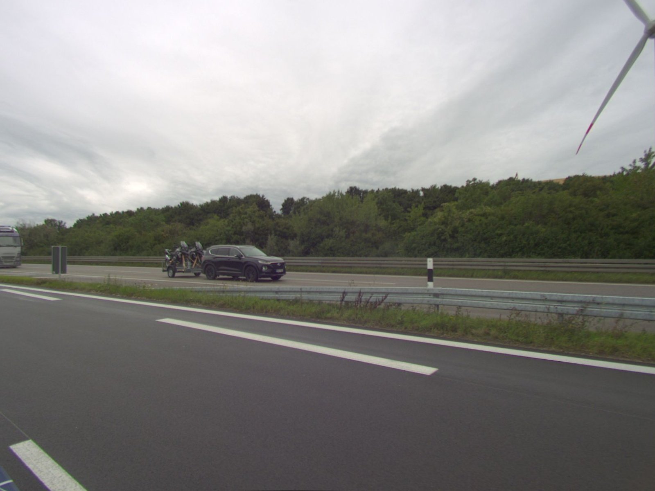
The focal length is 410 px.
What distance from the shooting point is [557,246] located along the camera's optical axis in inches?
829

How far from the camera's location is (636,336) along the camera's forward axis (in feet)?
19.4

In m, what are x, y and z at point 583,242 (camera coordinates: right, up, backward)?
(12.07, 0.12, -20.41)

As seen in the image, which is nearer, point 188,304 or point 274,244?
point 188,304

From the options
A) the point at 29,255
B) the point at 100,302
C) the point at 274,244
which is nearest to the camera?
the point at 100,302

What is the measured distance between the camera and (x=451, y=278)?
19757 mm

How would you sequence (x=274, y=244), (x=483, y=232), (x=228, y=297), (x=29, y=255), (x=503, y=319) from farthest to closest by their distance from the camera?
(x=29, y=255), (x=274, y=244), (x=483, y=232), (x=228, y=297), (x=503, y=319)

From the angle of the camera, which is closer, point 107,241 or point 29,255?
point 107,241

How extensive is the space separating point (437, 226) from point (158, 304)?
17384 mm

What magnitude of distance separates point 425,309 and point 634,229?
17624 mm

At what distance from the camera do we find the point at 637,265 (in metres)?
17.2

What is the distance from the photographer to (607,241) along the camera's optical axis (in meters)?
20.1

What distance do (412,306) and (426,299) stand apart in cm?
37

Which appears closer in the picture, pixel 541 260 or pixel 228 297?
pixel 228 297

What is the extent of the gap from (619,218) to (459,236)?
23.7 ft

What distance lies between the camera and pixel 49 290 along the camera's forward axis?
50.9 ft

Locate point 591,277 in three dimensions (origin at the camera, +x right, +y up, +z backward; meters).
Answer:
(10.94, -1.27, -17.95)

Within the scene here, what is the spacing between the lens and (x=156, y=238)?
4161 cm

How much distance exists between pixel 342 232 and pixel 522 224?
1079 cm

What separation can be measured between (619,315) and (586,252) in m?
16.3

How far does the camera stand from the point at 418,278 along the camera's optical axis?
20.5 m

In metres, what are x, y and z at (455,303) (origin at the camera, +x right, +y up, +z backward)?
(2.26, -1.00, -7.47)

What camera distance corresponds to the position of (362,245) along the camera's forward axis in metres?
27.5
